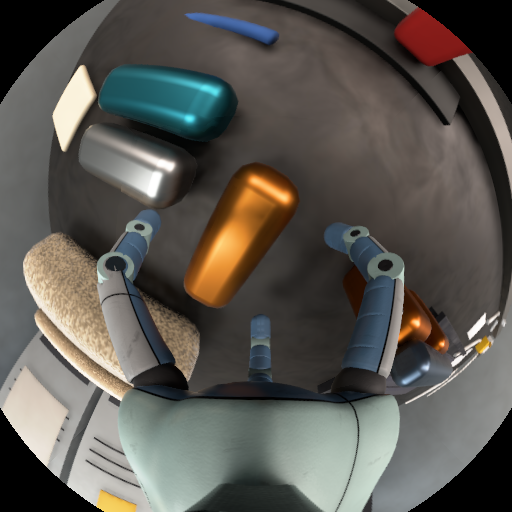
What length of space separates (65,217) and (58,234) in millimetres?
40

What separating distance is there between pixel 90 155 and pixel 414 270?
361mm

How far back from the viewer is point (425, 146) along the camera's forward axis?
0.313 feet

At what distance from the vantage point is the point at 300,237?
0.161 metres

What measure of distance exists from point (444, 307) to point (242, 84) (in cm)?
44.0

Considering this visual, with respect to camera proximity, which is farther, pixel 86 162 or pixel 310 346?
pixel 310 346

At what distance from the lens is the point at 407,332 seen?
79mm

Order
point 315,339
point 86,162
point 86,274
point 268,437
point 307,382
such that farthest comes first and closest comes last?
1. point 307,382
2. point 315,339
3. point 86,274
4. point 86,162
5. point 268,437

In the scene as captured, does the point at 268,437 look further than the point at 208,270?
No

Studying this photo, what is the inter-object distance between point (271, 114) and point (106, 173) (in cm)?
13.9

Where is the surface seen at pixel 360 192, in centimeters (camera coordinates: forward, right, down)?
(13.3, 9.3, -5.6)

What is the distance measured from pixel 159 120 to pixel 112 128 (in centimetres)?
5.7

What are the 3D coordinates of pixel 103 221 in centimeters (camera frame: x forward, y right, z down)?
(17.2, -20.0, -4.5)

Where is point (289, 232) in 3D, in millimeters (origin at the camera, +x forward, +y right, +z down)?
(160, 30, -21)

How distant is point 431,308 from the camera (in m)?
0.184

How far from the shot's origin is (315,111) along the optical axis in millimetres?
105

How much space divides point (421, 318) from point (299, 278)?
125mm

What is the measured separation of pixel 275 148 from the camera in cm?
12.5

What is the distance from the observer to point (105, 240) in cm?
18.7

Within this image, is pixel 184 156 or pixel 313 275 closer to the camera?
pixel 184 156

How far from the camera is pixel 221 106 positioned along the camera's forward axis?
0.263 ft

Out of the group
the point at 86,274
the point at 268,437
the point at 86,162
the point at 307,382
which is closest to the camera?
the point at 268,437

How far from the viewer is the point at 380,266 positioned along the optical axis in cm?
6.4
